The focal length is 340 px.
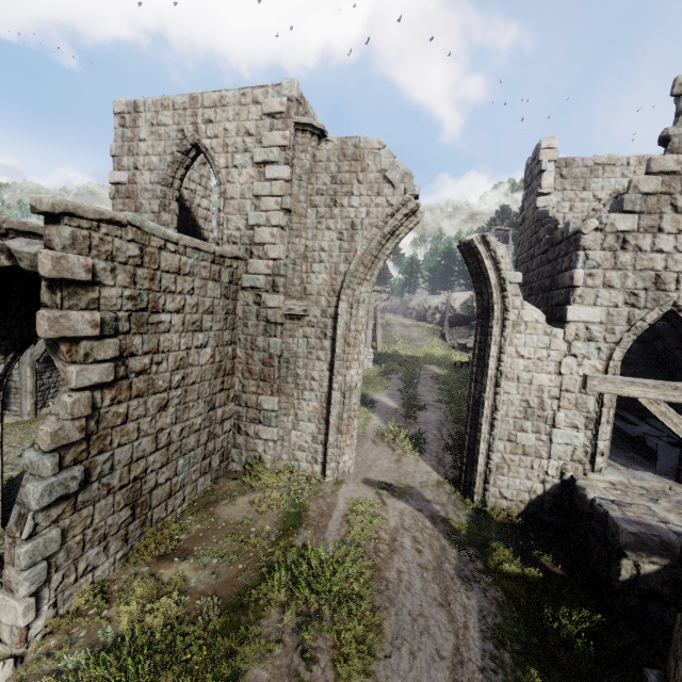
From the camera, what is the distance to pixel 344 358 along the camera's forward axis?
923 centimetres

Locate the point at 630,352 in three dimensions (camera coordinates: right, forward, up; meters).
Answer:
(10.60, 12.49, -0.41)

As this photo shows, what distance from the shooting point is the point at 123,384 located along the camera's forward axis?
6.22 metres

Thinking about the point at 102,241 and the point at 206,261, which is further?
the point at 206,261

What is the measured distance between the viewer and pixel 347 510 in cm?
822

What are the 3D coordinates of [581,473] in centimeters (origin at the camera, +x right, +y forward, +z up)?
(572, 812, -316)

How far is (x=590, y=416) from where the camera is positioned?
8.01 metres

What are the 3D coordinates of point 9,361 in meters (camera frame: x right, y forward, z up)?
(-6.94, 7.13, -0.43)

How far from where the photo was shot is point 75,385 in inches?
208

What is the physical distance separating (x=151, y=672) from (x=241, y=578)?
1.89 meters

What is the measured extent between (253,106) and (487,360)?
913 cm

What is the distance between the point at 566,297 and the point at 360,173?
19.8 feet

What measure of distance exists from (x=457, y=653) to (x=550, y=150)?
45.0ft

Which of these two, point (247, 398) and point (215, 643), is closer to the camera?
point (215, 643)

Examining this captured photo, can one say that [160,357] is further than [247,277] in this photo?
No

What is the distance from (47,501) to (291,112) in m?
9.70

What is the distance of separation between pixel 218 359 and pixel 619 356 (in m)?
9.64

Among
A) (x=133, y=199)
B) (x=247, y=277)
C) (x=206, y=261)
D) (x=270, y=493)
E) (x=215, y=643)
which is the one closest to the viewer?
(x=215, y=643)

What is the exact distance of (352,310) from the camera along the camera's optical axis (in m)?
9.10

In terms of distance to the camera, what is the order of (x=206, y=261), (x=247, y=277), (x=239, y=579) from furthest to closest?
1. (x=247, y=277)
2. (x=206, y=261)
3. (x=239, y=579)

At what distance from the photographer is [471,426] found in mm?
8922

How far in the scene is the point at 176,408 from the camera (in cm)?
761

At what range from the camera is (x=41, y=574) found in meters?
5.08
